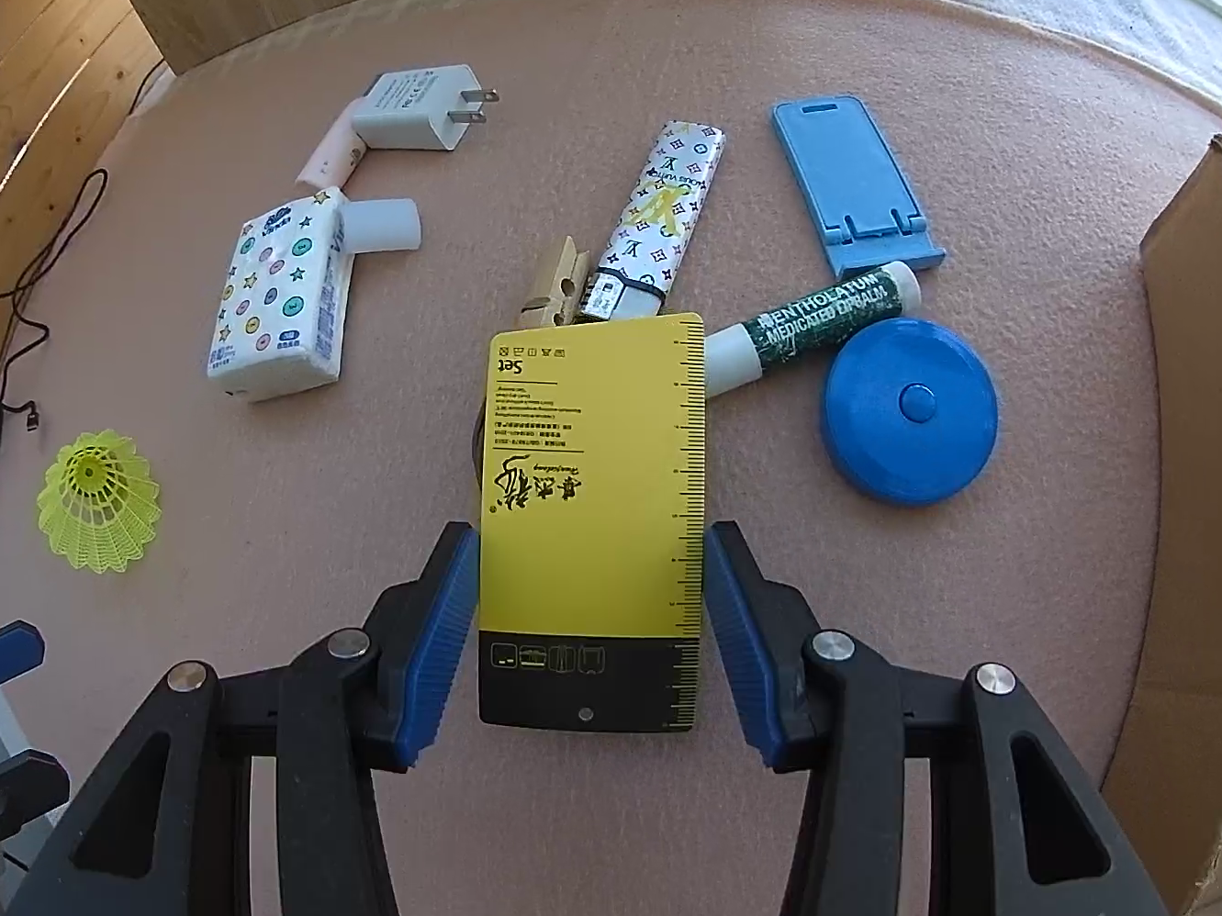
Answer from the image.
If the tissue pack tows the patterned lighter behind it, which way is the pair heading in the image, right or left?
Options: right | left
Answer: left
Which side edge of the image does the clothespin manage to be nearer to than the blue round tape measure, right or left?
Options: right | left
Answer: left
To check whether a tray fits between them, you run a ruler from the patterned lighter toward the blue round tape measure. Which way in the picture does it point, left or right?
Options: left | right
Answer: right
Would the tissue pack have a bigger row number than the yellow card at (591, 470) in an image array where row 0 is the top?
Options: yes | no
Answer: no
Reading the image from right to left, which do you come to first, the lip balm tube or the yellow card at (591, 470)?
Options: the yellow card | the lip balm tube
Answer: the lip balm tube
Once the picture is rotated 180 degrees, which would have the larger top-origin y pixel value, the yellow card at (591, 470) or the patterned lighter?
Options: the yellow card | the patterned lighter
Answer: the patterned lighter
